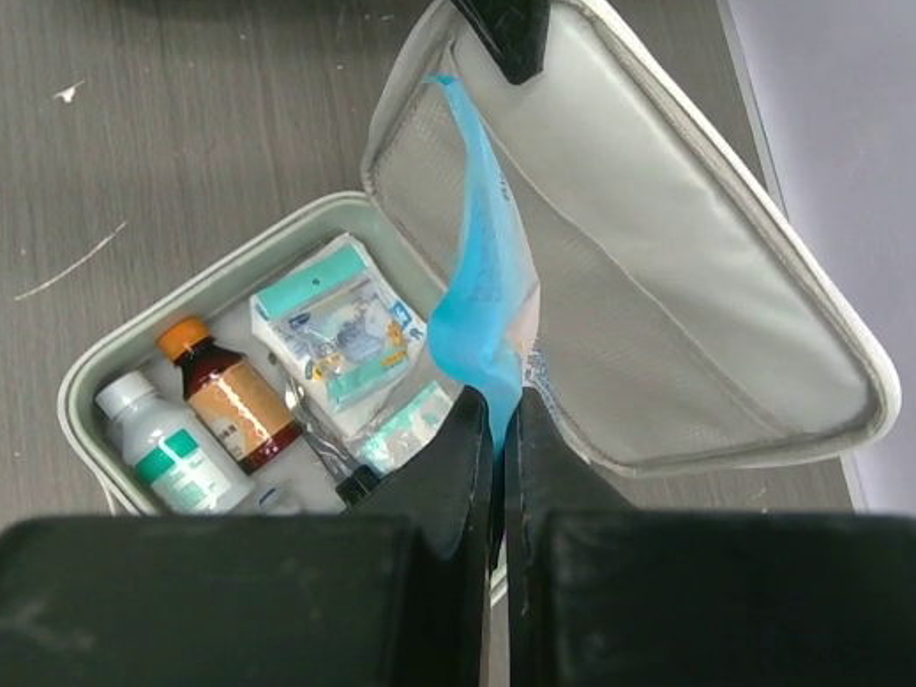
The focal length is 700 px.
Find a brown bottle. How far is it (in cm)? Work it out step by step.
Position in the image: (228, 392)
Edge pixels: (174, 327), (276, 453)
Span in pixels = √((276 − 174)² + (453 − 327)²) = 162 px
True span ≈ 9.8 cm
Depth = focal length × true span / span in pixels = 700 × 9.8 / 162 = 42.3 cm
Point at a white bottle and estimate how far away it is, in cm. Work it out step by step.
Position in the image: (170, 449)
Edge pixels: (137, 475), (199, 422)
Span in pixels = √((199 − 137)² + (475 − 422)²) = 82 px
True span ≈ 4.5 cm
Depth = focal length × true span / span in pixels = 700 × 4.5 / 82 = 38.4 cm
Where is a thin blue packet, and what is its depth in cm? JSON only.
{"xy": [482, 325], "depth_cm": 12.3}
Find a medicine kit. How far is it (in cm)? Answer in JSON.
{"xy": [699, 343], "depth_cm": 31.4}
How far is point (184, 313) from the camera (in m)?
0.430
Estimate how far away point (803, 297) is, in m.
0.264
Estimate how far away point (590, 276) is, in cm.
32.8
